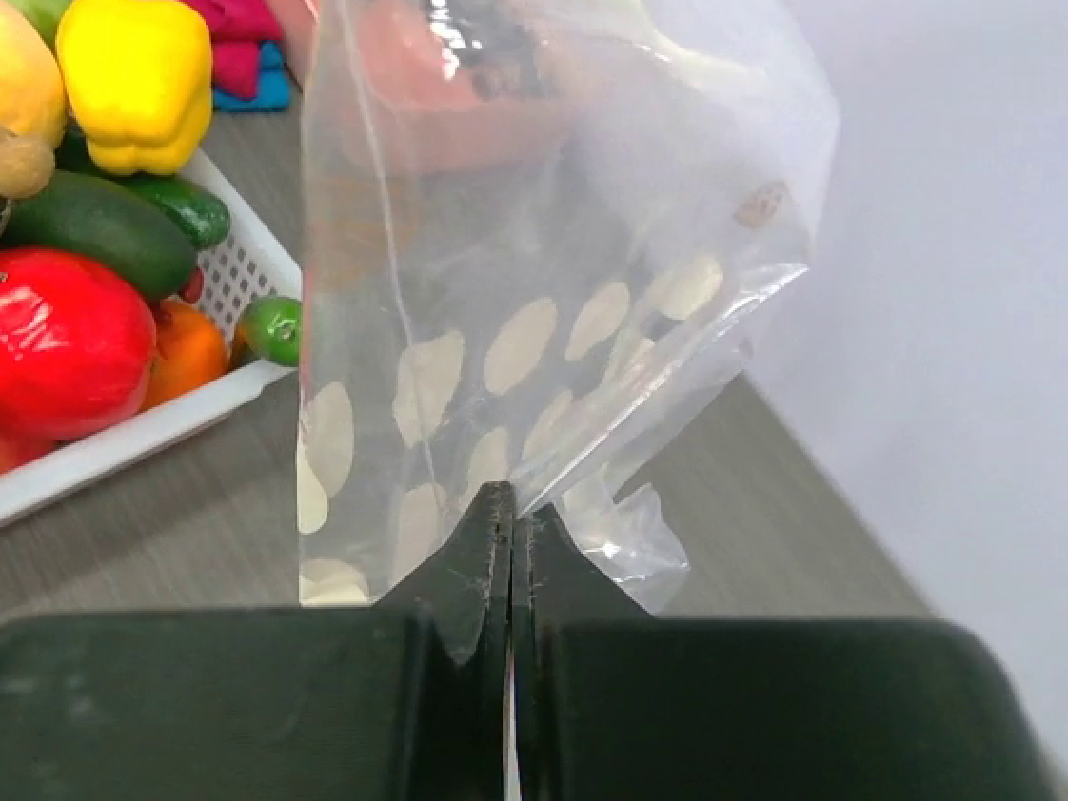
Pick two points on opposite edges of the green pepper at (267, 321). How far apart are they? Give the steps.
True size: about 2.8 cm
Edges: (266, 359), (269, 295)
Size in the image = sqrt((269 - 266)^2 + (359 - 295)^2) = 64 px
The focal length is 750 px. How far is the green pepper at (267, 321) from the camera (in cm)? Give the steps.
Depth = focal length * true size / size in the image = 750 * 2.8 / 64 = 32.8 cm
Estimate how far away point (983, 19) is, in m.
0.478
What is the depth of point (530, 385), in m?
0.163
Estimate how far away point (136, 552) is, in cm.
40.1
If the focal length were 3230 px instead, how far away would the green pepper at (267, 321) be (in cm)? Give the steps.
Depth = focal length * true size / size in the image = 3230 * 2.8 / 64 = 141.3 cm
